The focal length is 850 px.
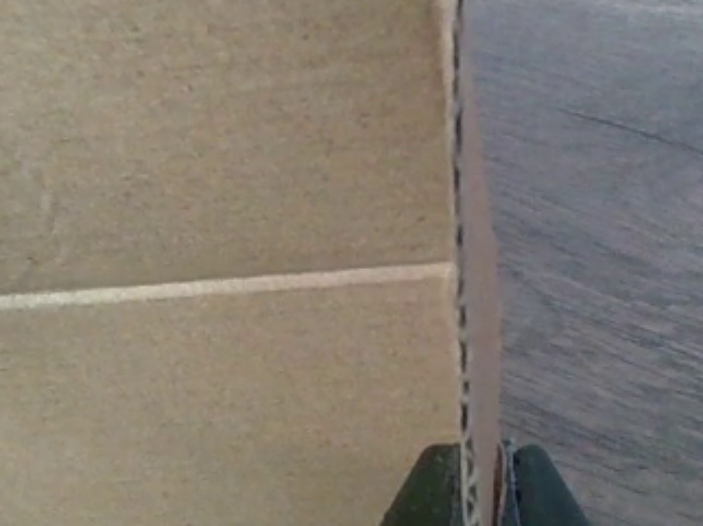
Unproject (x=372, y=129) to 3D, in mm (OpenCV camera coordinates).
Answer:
(2, -13, 82)

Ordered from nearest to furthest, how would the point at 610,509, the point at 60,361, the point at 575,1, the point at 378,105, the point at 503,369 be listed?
the point at 378,105 → the point at 60,361 → the point at 610,509 → the point at 503,369 → the point at 575,1

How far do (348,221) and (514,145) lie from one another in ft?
0.53

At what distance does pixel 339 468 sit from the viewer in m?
0.14

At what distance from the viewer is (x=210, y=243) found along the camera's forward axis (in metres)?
0.10

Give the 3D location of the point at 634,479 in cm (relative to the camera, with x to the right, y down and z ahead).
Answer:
(6.4, 4.9, 18.9)

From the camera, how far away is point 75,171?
94 millimetres

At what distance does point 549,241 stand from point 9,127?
0.16m

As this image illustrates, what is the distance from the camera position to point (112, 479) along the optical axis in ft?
0.48

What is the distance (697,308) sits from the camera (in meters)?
0.20

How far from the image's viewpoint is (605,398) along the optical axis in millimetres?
200

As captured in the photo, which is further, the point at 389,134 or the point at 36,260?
the point at 36,260

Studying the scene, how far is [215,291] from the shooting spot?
10.7 cm

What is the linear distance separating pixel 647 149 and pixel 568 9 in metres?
0.06

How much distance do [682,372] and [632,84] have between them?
93 millimetres

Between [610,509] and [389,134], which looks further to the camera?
[610,509]

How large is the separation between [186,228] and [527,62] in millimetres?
187

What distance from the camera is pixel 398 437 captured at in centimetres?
12.5

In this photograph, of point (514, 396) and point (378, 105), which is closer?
point (378, 105)

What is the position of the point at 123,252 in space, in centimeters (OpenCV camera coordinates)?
(-2.6, -0.1, 10.3)

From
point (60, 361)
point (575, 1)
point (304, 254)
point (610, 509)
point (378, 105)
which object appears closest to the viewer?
point (378, 105)

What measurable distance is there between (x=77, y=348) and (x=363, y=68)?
0.06 metres

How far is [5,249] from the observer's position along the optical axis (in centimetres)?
10.6
